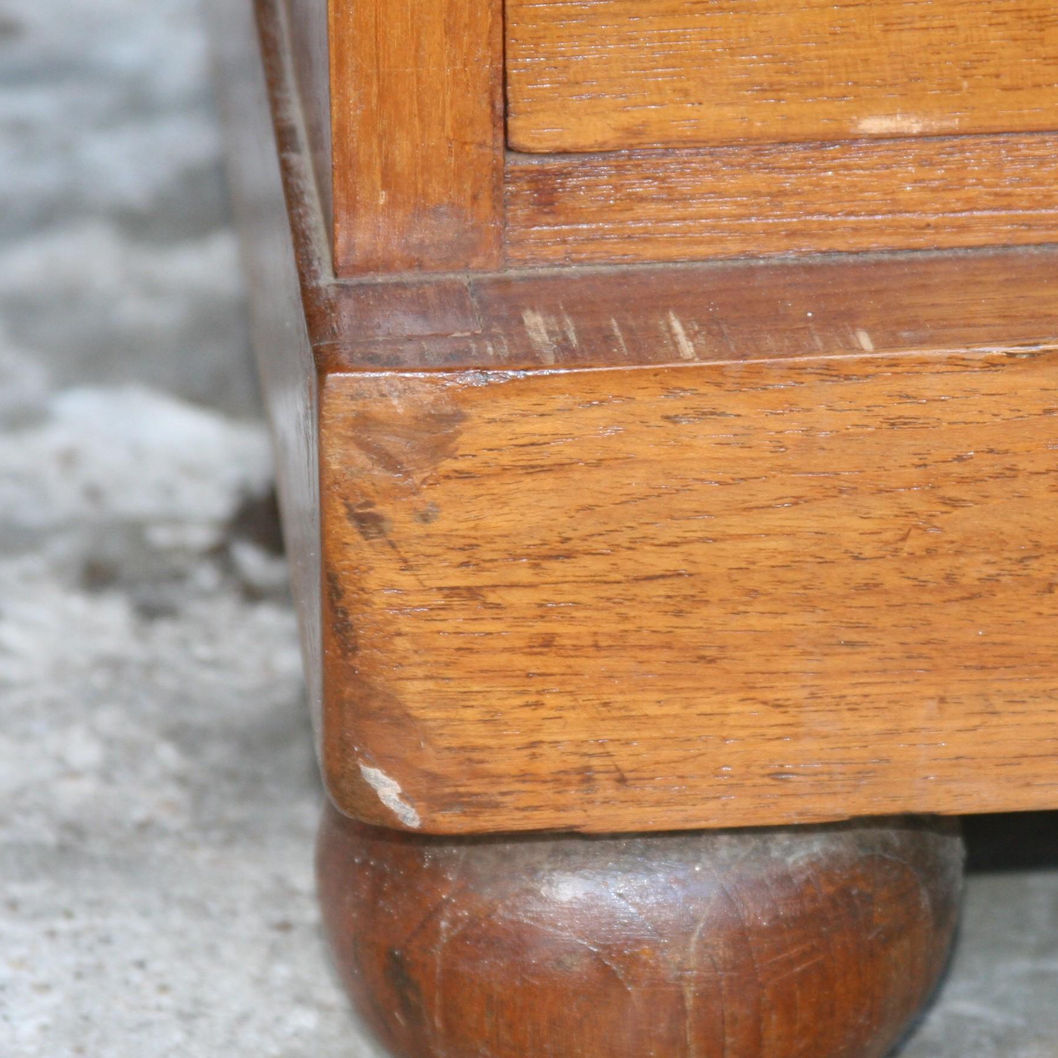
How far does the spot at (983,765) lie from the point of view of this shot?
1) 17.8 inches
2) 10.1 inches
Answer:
1)
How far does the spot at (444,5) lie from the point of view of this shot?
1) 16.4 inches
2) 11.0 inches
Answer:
1)
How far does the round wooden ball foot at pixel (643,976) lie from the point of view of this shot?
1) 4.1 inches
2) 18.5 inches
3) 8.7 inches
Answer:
2)
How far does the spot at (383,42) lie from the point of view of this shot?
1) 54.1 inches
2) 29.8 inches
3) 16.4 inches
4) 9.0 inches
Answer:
3)
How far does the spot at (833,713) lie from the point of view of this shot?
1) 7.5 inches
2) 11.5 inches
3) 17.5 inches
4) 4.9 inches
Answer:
3)
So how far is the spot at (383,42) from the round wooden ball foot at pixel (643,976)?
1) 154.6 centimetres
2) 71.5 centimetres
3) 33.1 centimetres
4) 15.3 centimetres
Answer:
4)
